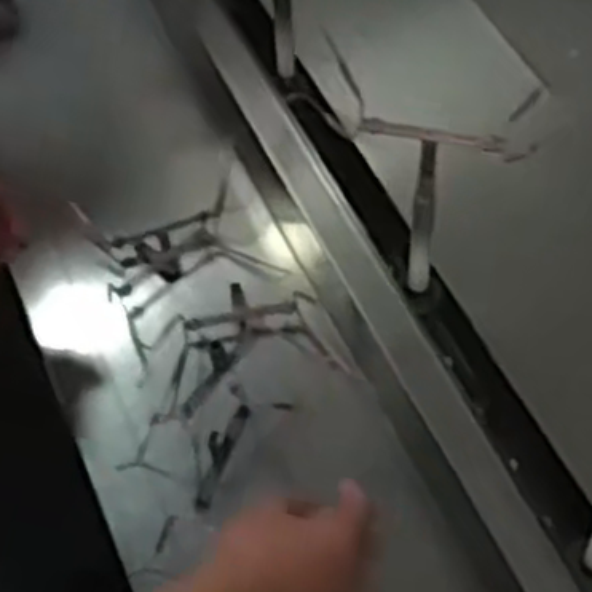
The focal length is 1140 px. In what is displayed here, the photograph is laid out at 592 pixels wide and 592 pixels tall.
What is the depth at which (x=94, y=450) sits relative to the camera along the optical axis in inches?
38.90

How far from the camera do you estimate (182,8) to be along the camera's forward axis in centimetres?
120.8

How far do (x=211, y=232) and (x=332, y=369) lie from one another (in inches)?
7.24

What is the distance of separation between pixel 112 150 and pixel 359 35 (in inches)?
25.20

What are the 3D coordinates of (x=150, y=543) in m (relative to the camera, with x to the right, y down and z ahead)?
(-0.116, 0.196, 0.925)

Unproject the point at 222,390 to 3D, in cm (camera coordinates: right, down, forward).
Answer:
(-5.9, 7.4, 91.9)

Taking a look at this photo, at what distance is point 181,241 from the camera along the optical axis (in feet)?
3.484

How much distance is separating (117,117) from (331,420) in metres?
0.866

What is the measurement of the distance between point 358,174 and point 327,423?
0.722ft

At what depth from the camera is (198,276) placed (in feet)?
3.449

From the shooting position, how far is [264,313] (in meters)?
1.020

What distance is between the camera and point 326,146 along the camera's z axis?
1.041m

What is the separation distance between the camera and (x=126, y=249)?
42.15 inches

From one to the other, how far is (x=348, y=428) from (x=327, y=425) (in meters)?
0.019

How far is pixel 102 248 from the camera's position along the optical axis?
1.077m

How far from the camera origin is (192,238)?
106.3 cm

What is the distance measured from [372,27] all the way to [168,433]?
494 millimetres

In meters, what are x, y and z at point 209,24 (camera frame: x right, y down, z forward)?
(-0.093, -0.293, 1.211)
